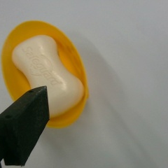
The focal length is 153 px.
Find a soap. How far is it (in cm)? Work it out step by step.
Pixel: (46, 73)
Opposite edges: (30, 85), (62, 64)
Size in the image = sqrt((62 - 30)**2 + (85 - 64)**2) = 38 px
Actual size ~ 3.8 cm
Depth = focal length * actual size / size in the image = 153 * 3.8 / 38 = 15.3 cm
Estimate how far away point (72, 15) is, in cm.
25.0
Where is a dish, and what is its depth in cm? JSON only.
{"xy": [14, 84], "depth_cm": 15.4}
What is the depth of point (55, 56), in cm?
15.7
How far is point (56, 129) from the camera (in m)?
0.178
